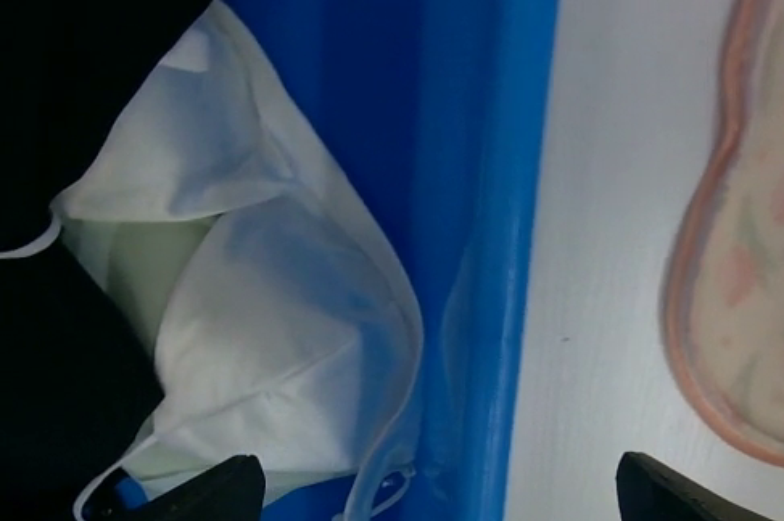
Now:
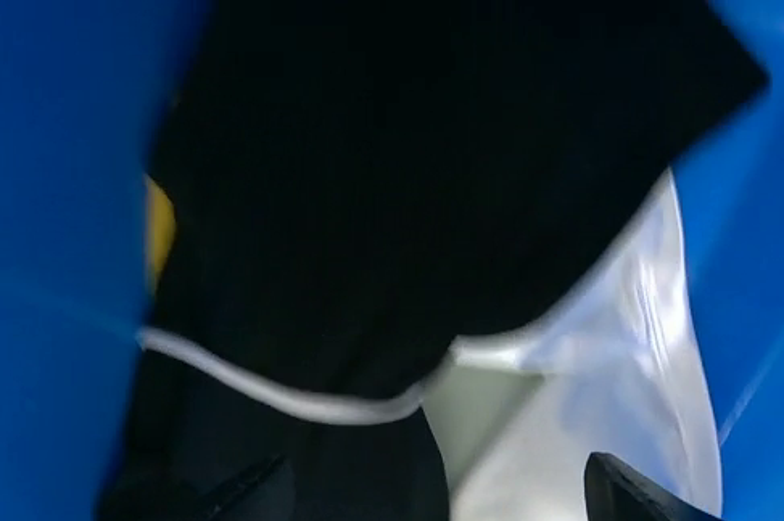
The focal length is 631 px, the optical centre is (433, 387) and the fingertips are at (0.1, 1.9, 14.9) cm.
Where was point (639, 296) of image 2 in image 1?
[275, 141]
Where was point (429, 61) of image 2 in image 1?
out of view
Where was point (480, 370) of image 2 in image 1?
[138, 226]
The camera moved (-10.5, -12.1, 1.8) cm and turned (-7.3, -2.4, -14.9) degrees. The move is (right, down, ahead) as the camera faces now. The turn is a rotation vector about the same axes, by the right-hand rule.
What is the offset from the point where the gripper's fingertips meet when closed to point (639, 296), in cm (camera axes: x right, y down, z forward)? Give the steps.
Same point in image 1: (275, 141)
Lens distortion: small
Without the rotation = (275, 141) rotated by (7.3, 2.4, 14.9) degrees = (376, 14)
Disparity in y = 14 − 296 = -282 px
Pixels from centre = 14 − 387 = -373 px
Depth = (focal length × move down − pixels from centre × move ahead) ÷ disparity = (631 × (-12.1) − (-373) × 1.8) ÷ (-282) = (-7635.1 − (-671.4)) ÷ (-282) = -6963.7 ÷ (-282) = 24.7 cm
Right of the camera = (x − centre x) × depth ÷ focal length = (639 − 433) × 24.7 ÷ 631 = 8.1 cm
Down from the camera = (y − centre y) × depth ÷ focal length = (296 − 387) × 24.7 ÷ 631 = -3.6 cm
From the fingertips = (right, down, depth) − fingertips = (8.1, -3.6, 24.7) − (0.1, 1.9, 14.9) = (8.0, -5.5, 9.8) cm
Would the fingertips close on that exact spot? no
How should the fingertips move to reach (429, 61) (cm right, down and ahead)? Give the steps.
Same point in image 1: out of view, so can't triangulate
Depth ≈ 19.7 cm
Right of the camera = (x − centre x) × depth ÷ focal length = (429 − 433) × 19.7 ÷ 631 = -0.1 cm
Down from the camera = (y − centre y) × depth ÷ focal length = (61 − 387) × 19.7 ÷ 631 = -10.2 cm
From the fingertips = (right, down, depth) − fingertips = (-0.1, -10.2, 19.7) − (0.1, 1.9, 14.9) = (-0.2, -12.1, 4.8) cm
Would the fingertips close on that exact spot? no
